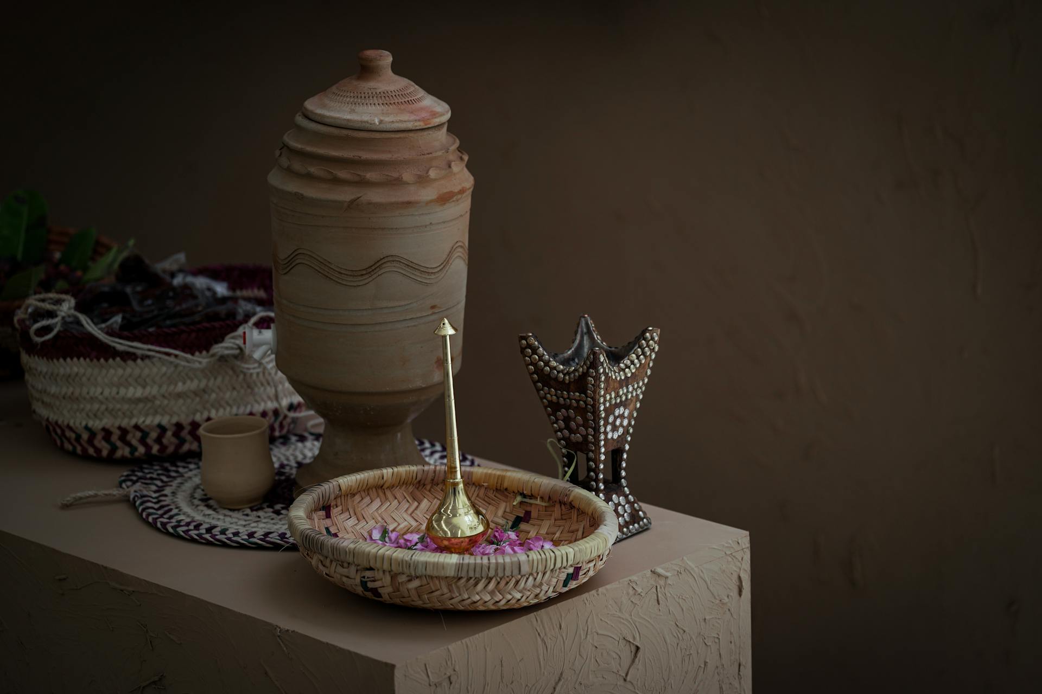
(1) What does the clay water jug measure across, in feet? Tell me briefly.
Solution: It measures about 0.6 ft.
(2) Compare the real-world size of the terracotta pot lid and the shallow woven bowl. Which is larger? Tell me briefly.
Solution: the shallow woven bowl
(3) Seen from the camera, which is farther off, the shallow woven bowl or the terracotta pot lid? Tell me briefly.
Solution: The terracotta pot lid is the more distant one.
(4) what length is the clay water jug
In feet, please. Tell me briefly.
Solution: 1.4 ft.
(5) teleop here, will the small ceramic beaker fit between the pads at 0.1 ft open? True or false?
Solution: false
